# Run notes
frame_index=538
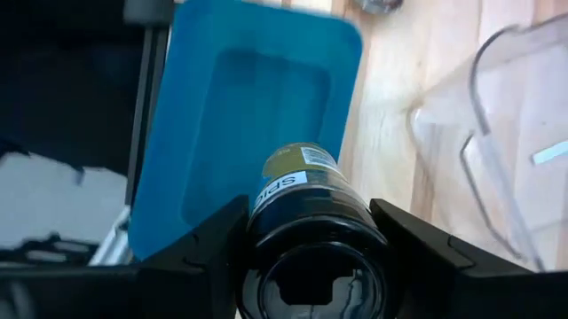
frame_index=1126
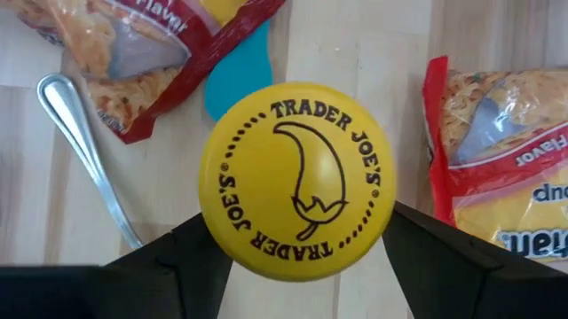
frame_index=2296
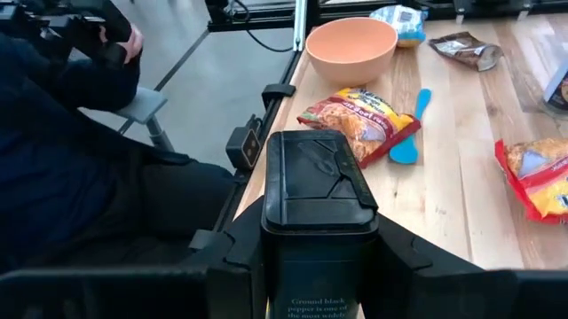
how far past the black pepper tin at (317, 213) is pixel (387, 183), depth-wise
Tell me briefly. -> Approximately 29.5 centimeters.
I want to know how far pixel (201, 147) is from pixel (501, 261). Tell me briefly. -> 163.8 centimeters or so.
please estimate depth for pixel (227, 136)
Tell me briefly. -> Maybe 176.6 centimeters.
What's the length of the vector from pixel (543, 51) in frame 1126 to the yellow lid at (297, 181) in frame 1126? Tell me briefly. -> Somewhere around 21.1 centimeters.
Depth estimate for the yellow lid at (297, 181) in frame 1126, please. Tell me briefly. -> It's 7.0 centimeters away.
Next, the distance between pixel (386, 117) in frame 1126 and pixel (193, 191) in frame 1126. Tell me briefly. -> roughly 12.6 centimeters
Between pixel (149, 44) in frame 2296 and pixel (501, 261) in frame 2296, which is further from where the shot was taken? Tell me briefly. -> Looks like pixel (149, 44) in frame 2296.
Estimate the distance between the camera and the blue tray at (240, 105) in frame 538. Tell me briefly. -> It's 25.6 centimeters away.
